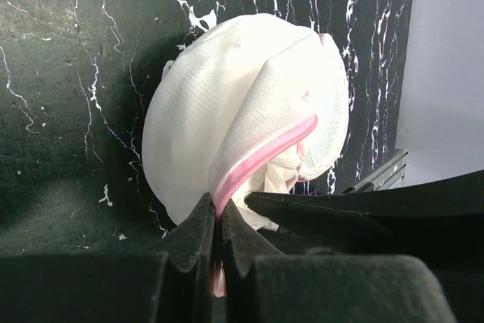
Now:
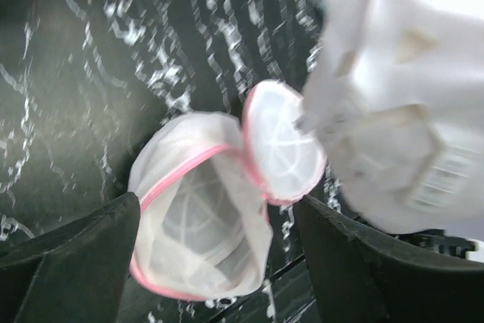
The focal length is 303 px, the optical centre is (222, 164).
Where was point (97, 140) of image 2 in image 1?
[86, 56]
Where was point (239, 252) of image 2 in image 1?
hidden
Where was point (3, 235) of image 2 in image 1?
out of view
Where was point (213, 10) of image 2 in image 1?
out of view
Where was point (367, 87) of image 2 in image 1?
out of view
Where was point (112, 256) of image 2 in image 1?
on the gripper
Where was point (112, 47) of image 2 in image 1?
out of view
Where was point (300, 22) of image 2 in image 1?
out of view
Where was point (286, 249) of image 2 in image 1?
hidden
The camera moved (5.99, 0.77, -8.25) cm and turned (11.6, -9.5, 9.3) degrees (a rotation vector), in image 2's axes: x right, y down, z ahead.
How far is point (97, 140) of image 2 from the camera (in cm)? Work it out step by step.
In image 1: (86, 56)
Lens distortion: small
With the camera's turn undone = (86, 56) rotated by (-11.6, 9.5, -9.3) degrees = (138, 142)
Shift in x = 138 − 97 = 41 px
Pixels from centre = 138 − 222 = -84 px
Depth = (focal length × move right − pixels from centre × move ahead) / shift = (303 × 5.99 − (-84) × (-8.25)) / 41 = (1814.97 − 693) / 41 = 1121.97 / 41 = 27.4 cm
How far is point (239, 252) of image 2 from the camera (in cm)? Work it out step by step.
In image 1: hidden, so can't triangulate
Depth by eye ≈ 29.1 cm
